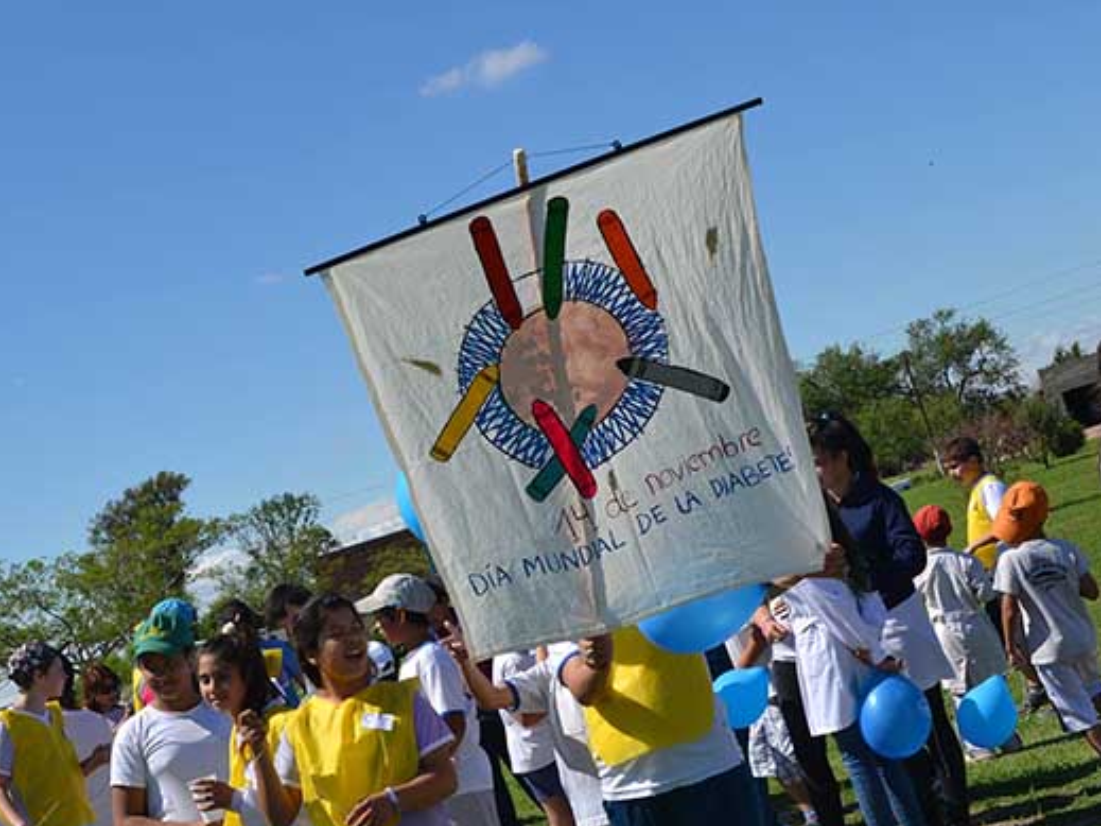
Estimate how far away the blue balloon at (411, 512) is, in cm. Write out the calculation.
Edge pixels: (398, 474), (421, 542)
Actual size: about 28.8 cm
Size in pixels = sqrt((421 - 398)^2 + (542 - 474)^2) = 72 px
Focal length: about 1630 px
Distance from the camera = focal length * actual size / size in pixels = 1630 * 28.8 / 72 = 652.0 cm
